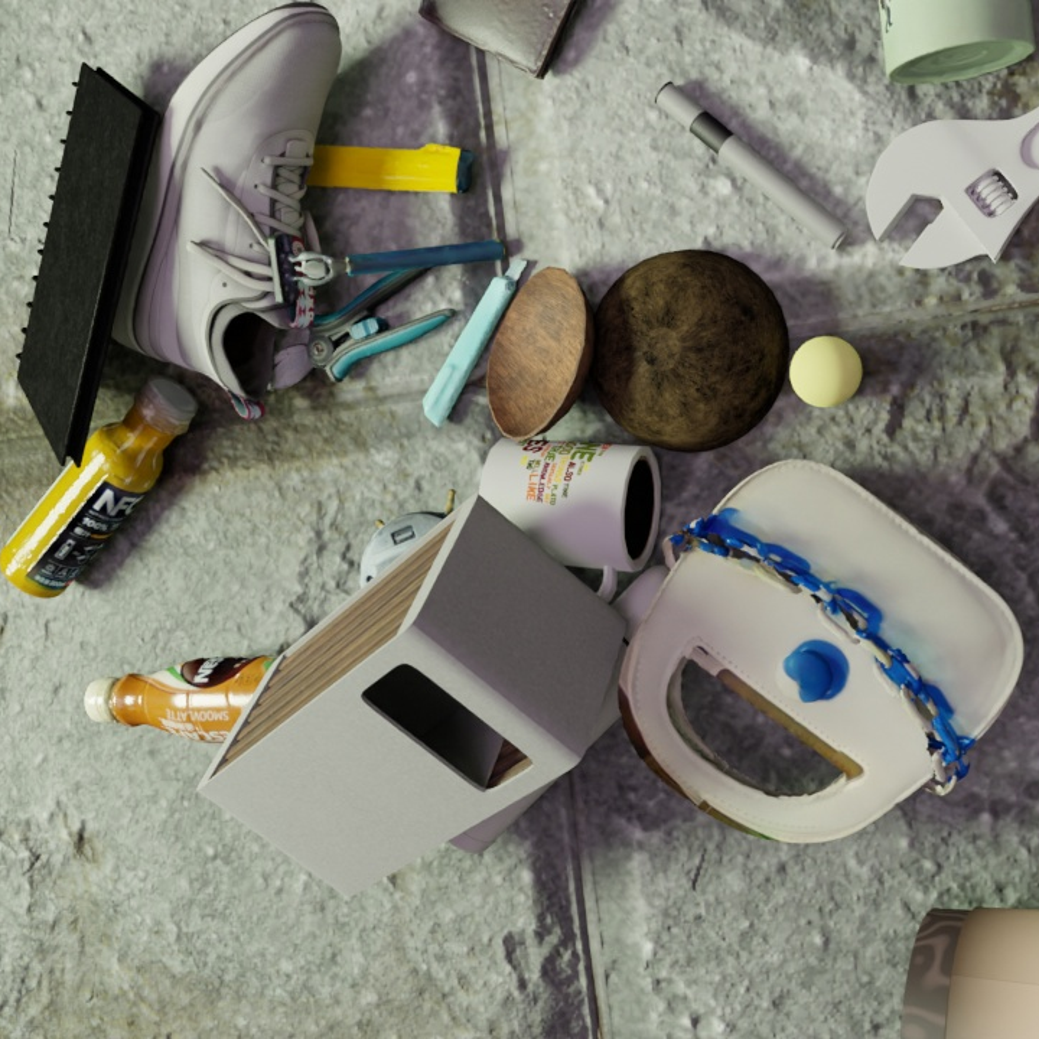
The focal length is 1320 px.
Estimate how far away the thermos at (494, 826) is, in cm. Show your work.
Edges: (666, 567), (472, 854)
Physical size parallel to the image plane ≈ 21.4 cm
Size in pixels = √((666 − 472)² + (854 − 567)²) = 346 px
Depth = focal length × physical size ÷ size in pixels = 1320 × 21.4 ÷ 346 = 81.6 cm
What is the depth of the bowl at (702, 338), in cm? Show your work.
Edges: (690, 249), (689, 452)
Physical size parallel to the image plane ≈ 11.9 cm
Size in pixels = √((690 − 689)² + (452 − 249)²) = 203 px
Depth = focal length × physical size ÷ size in pixels = 1320 × 11.9 ÷ 203 = 77.4 cm
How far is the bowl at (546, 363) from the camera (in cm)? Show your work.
Edges: (565, 270), (510, 437)
Physical size parallel to the image plane ≈ 10.6 cm
Size in pixels = √((565 − 510)² + (437 − 270)²) = 176 px
Depth = focal length × physical size ÷ size in pixels = 1320 × 10.6 ÷ 176 = 79.5 cm
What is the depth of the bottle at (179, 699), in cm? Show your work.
Edges: (83, 704), (252, 699)
Physical size parallel to the image plane ≈ 11.7 cm
Size in pixels = √((252 − 83)² + (704 − 699)²) = 169 px
Depth = focal length × physical size ÷ size in pixels = 1320 × 11.7 ÷ 169 = 91.4 cm
